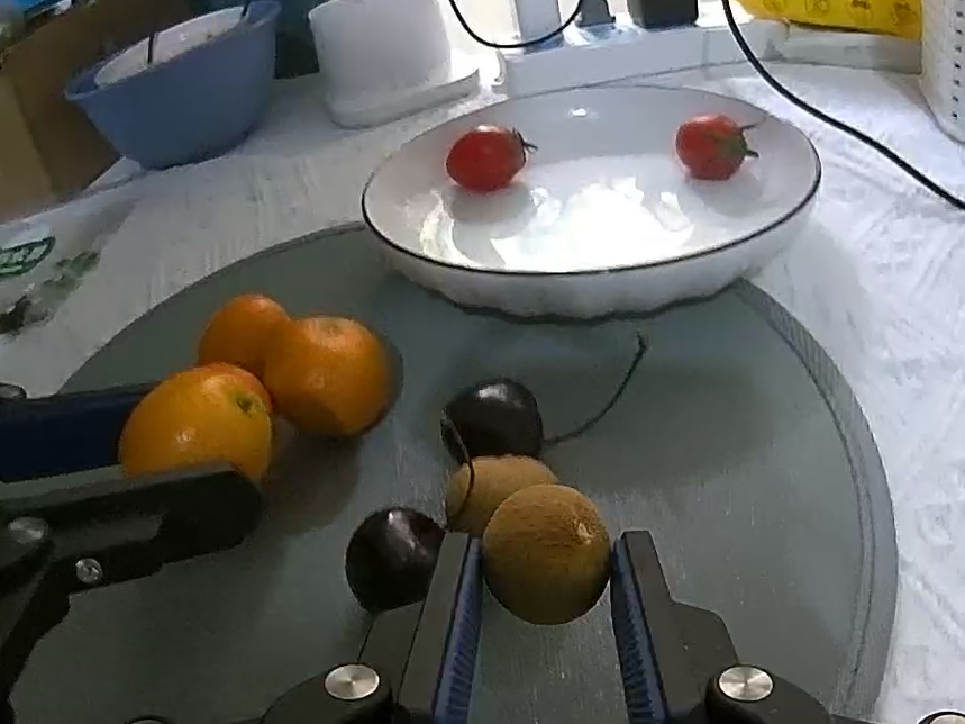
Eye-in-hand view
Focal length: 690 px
Suppose a toy car drives from the blue bowl at (188, 93) straight to the photo's right side. Does it have to cross the middle of the photo? -> yes
Which of the blue bowl at (188, 93) or the brown round fruit at (543, 540) would throw a shadow covering more area if both stood equally far from a single light? -> the blue bowl
Which would take fewer copies to span the length of a table: the blue bowl at (188, 93) or the brown round fruit at (543, 540)? -> the blue bowl
